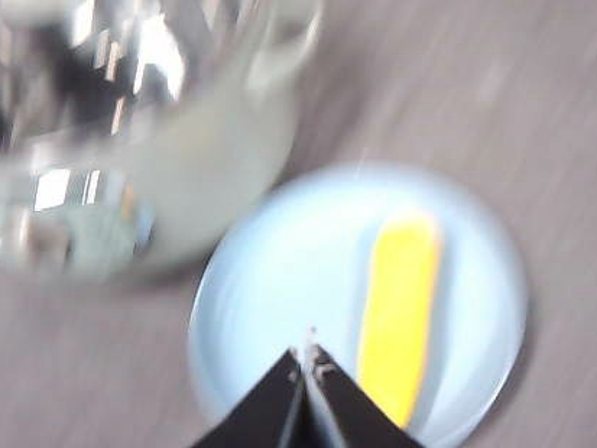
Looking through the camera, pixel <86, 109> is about 52.4 centimetres away.
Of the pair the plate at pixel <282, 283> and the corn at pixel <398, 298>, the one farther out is the plate.
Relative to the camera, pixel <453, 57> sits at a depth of 54.9 centimetres.
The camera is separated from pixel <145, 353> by 42.6 centimetres.
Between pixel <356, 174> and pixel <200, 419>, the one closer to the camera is pixel <200, 419>.
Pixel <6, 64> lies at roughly 48.8 centimetres from the camera.
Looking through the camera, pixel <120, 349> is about 43.1 centimetres away.
